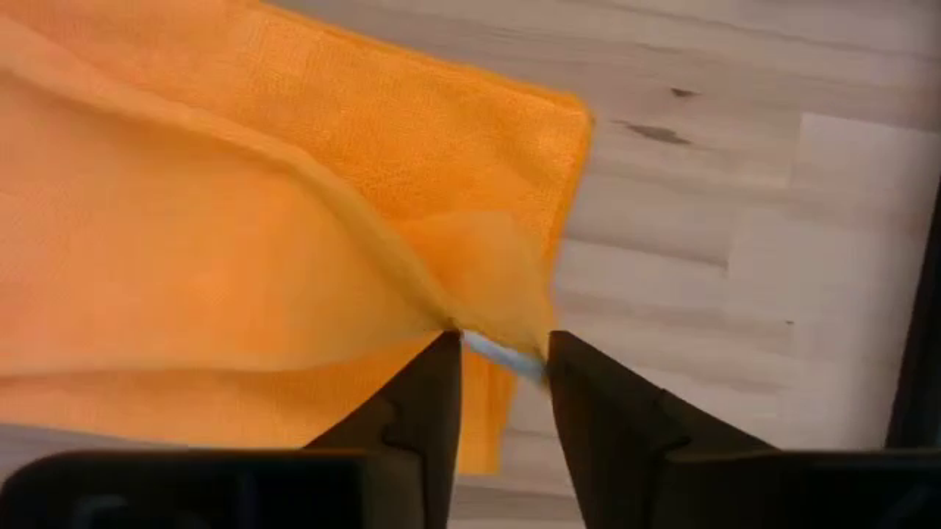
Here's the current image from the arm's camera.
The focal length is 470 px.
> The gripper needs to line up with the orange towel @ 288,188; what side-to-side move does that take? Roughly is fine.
8 cm left, more or less.
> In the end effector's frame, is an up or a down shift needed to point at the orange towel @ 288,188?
It's up in the gripper's frame.
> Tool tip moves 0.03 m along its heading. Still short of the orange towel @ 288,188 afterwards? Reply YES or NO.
YES
